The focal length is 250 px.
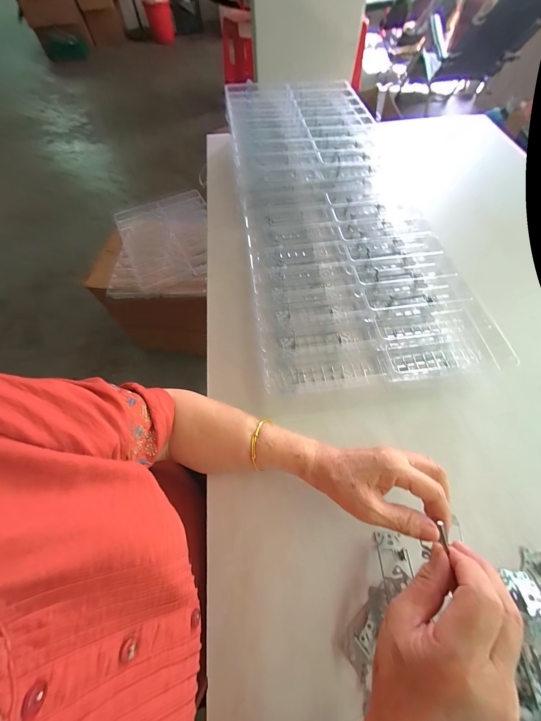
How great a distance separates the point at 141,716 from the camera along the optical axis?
169 mm

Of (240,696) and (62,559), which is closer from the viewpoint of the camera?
(62,559)

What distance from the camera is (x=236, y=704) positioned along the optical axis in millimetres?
266

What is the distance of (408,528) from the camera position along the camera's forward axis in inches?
9.24

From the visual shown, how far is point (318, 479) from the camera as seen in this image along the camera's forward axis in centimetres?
27.6

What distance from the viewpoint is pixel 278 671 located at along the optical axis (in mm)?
278

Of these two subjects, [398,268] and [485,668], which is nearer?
[485,668]

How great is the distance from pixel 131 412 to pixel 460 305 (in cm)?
49.2

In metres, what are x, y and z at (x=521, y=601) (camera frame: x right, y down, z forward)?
(0.267, 0.257, 0.268)

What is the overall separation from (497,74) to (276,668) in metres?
2.97

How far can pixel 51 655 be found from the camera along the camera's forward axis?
0.15 m

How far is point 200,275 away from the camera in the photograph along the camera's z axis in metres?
0.85

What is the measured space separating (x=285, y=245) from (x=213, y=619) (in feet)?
1.83

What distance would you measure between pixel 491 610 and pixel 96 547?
273mm

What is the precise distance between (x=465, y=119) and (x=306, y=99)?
1.706 ft

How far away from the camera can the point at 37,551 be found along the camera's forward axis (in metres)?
0.16

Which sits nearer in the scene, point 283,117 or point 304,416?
point 304,416

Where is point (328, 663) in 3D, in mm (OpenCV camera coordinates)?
(63, 329, 274)

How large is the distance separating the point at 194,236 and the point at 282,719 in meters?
1.07

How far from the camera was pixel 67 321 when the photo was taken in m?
1.56

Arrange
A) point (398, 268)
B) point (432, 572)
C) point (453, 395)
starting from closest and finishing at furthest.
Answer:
point (432, 572), point (453, 395), point (398, 268)

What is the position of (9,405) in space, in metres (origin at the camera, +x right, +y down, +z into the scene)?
(-0.189, 0.032, 0.182)

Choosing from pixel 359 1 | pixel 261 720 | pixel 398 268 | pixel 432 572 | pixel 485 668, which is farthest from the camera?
pixel 359 1
